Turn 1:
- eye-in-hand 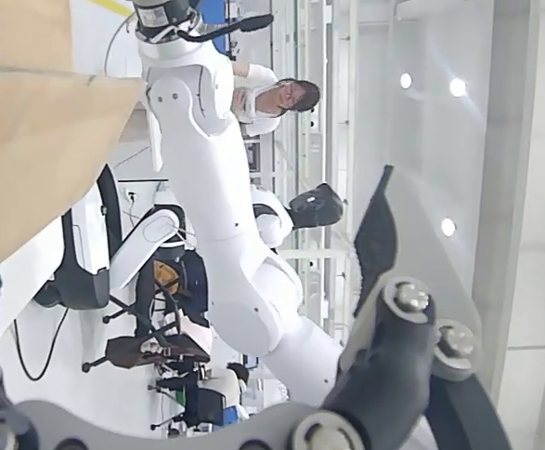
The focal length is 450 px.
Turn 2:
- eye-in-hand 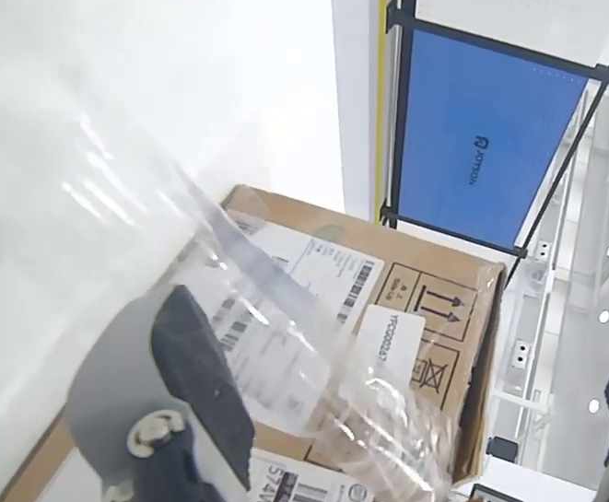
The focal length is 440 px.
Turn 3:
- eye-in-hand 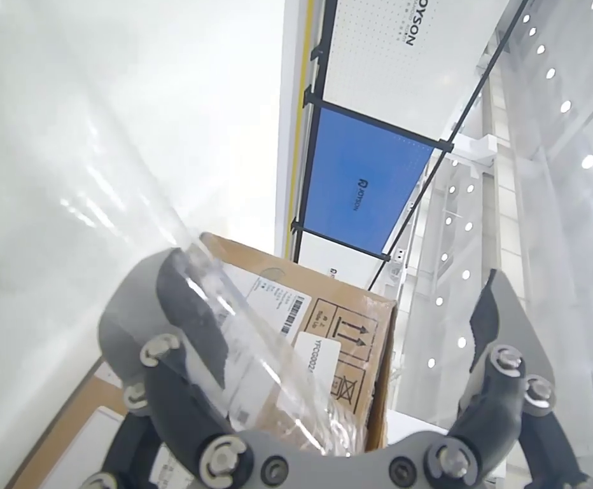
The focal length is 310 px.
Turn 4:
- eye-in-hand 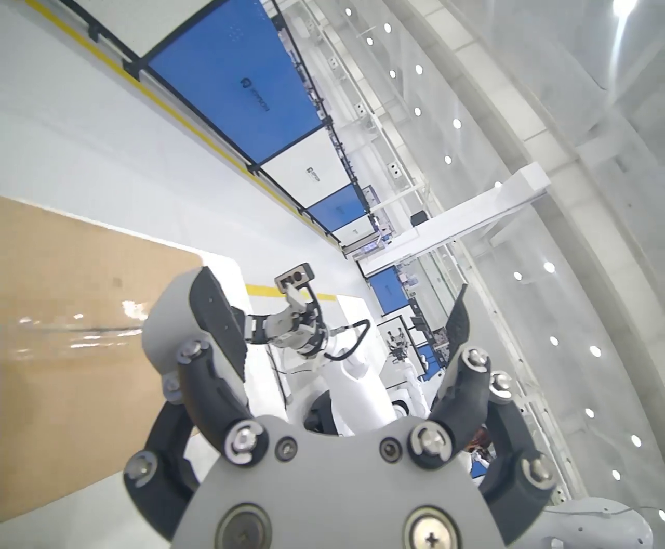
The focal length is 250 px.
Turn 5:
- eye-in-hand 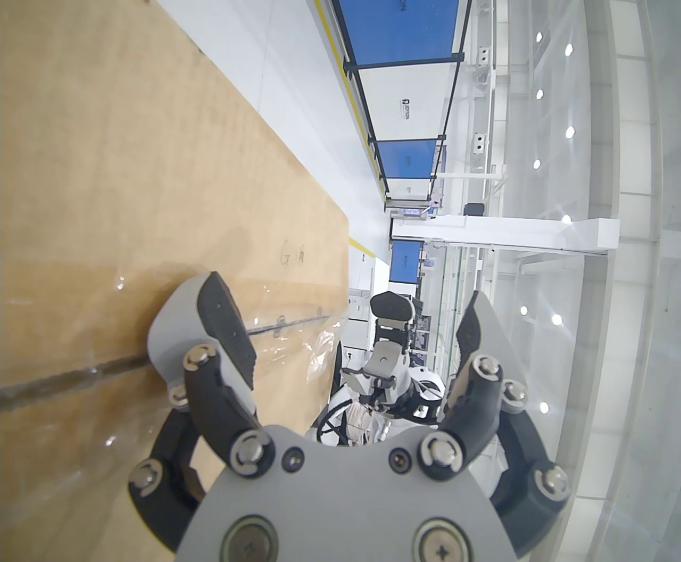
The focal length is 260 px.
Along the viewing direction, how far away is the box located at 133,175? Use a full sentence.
The box located at 133,175 has a depth from the camera of 0.08m.
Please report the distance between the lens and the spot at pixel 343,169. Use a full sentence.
The distance from the camera to the spot at pixel 343,169 is 2.87m.
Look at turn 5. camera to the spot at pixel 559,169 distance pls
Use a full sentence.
The distance between the lens and the spot at pixel 559,169 is 4.57m.
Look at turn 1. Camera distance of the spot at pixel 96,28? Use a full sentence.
Measured from the camera, the spot at pixel 96,28 is 2.95m away.
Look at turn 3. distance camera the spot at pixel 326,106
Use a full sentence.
The distance between the lens and the spot at pixel 326,106 is 2.34m.
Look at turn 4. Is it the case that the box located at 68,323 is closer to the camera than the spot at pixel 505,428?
Nope
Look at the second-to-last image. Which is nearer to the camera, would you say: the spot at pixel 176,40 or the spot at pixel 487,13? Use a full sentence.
Comparing the spot at pixel 176,40 with the spot at pixel 487,13, the nearer to the camera is the spot at pixel 176,40.
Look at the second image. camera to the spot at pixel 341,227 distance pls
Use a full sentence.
Seen from the camera, the spot at pixel 341,227 lies at a depth of 0.25m.
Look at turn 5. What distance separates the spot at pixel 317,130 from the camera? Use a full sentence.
The estimated depth of the spot at pixel 317,130 from the camera is 2.08m.
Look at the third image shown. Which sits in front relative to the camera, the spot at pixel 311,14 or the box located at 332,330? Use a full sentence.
Of the two, the spot at pixel 311,14 and the box located at 332,330, the one nearest the camera is the box located at 332,330.
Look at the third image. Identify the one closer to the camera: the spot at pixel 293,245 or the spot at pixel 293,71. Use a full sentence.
Checking the spot at pixel 293,245 against the spot at pixel 293,71, the one with less depth is the spot at pixel 293,71.
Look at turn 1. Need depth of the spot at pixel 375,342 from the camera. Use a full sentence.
The z-distance from the camera to the spot at pixel 375,342 is 0.09m.
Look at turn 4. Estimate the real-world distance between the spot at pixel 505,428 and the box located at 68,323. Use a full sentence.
The distance separating the spot at pixel 505,428 and the box located at 68,323 is roughly 0.30m.
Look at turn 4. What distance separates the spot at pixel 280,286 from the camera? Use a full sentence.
The z-distance from the camera to the spot at pixel 280,286 is 0.45m.
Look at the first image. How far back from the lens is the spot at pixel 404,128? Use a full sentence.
In camera coordinates, the spot at pixel 404,128 has a depth of 6.63m.
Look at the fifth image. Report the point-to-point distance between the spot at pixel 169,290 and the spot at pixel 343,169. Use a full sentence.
In the real scene, the spot at pixel 169,290 and the spot at pixel 343,169 are separated by 3.05m, point to point.
